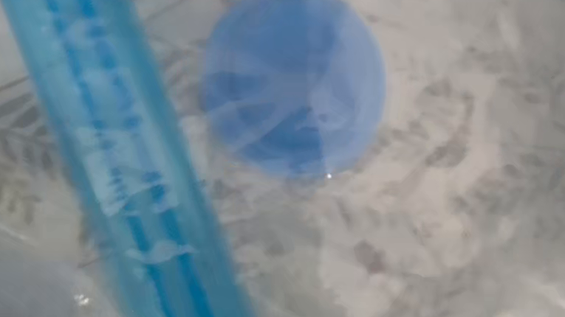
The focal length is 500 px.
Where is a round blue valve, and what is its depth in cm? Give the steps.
Position in the image: (290, 80)
Opposite edges: (201, 79), (385, 79)
Size in pixels = 385 - 201 = 184 px
Physical size ≈ 5.6 cm
Depth = focal length * physical size / size in pixels = 500 * 5.6 / 184 = 15.2 cm
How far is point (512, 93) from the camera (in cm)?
15.9
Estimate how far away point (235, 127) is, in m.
0.146
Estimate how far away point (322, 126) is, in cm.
15.0
